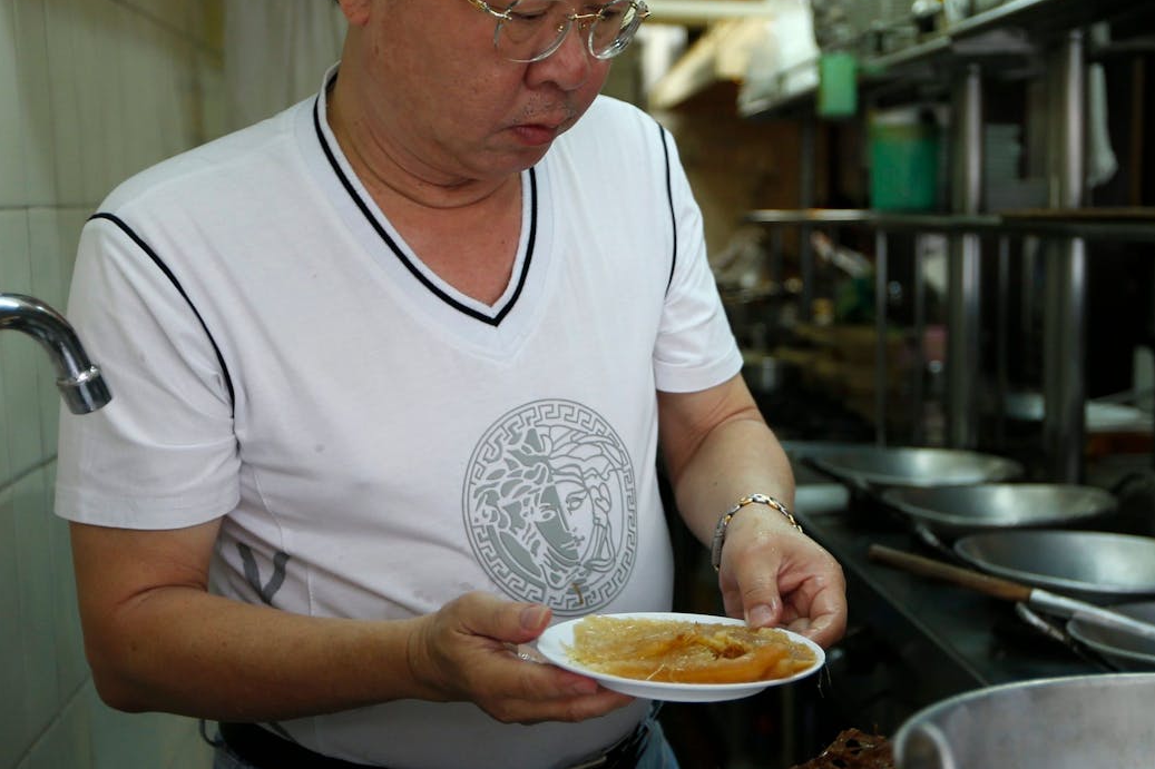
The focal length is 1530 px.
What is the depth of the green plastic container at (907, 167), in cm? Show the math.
Edge pixels: (902, 110), (902, 213)
Actual size ≈ 26.6 cm
Size in the image = 213 - 110 = 103 px
Depth = focal length × actual size / size in the image = 1530 × 26.6 / 103 = 395.1 cm
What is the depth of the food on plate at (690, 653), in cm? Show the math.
Edge pixels: (571, 646), (817, 666)
Actual size ≈ 20.4 cm
Size in the image = √((817 - 571)² + (666 - 646)²) = 247 px
Depth = focal length × actual size / size in the image = 1530 × 20.4 / 247 = 126.4 cm
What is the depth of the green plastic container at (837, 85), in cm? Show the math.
Edge pixels: (837, 50), (836, 119)
Actual size ≈ 17.8 cm
Size in the image = √((837 - 836)² + (119 - 50)²) = 69 px
Depth = focal length × actual size / size in the image = 1530 × 17.8 / 69 = 394.7 cm
